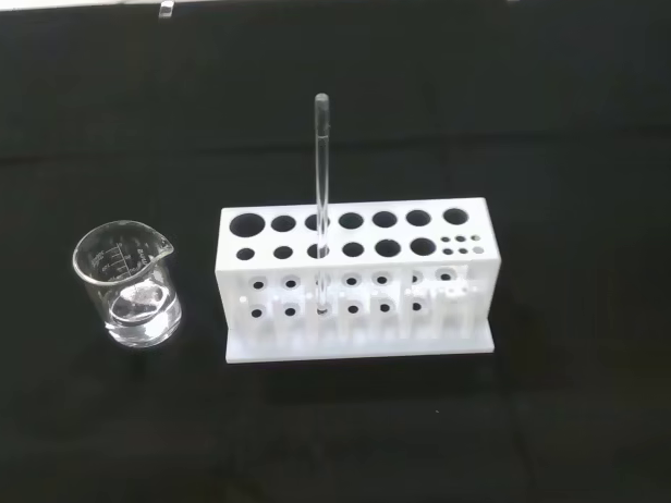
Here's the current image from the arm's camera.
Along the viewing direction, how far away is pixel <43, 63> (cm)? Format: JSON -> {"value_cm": 87.6}
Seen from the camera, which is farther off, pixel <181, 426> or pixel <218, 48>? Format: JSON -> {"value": "pixel <218, 48>"}
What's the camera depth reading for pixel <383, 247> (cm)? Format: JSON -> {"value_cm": 55.0}
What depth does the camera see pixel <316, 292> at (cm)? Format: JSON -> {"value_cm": 56.1}
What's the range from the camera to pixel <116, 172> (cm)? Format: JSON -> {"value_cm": 73.5}
